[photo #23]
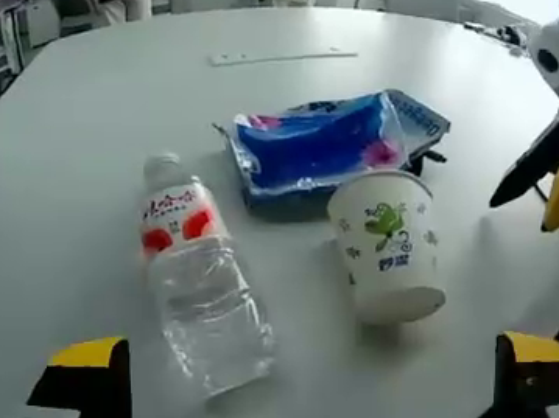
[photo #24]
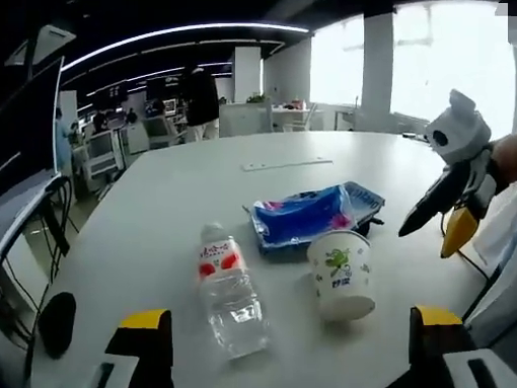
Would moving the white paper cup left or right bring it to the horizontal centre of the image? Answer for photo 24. left
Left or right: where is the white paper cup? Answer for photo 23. right
